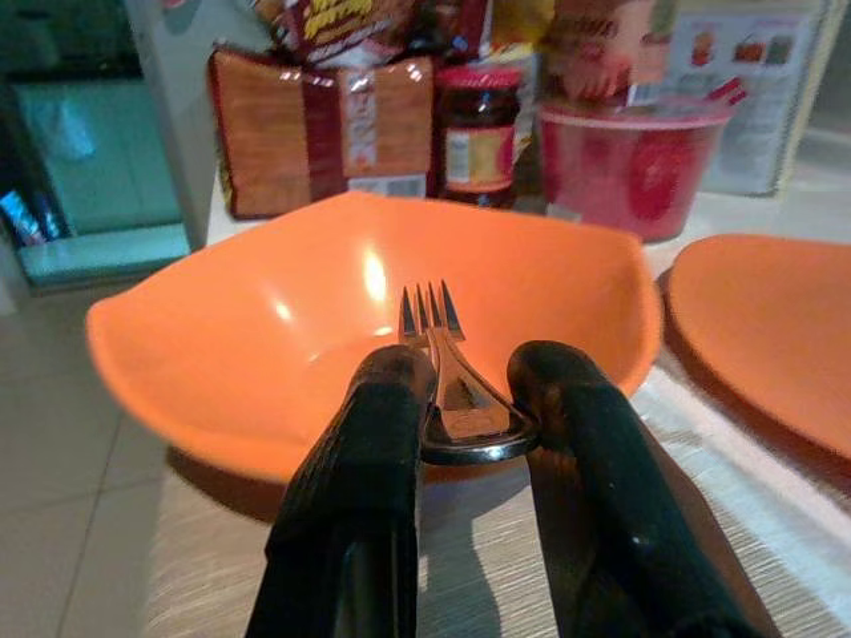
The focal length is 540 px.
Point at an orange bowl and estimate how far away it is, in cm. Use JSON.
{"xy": [232, 351], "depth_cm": 21.1}
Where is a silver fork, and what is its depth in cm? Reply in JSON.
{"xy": [474, 425], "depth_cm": 9.8}
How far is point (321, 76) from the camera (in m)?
0.386
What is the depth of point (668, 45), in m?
0.350
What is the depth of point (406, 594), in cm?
6.1
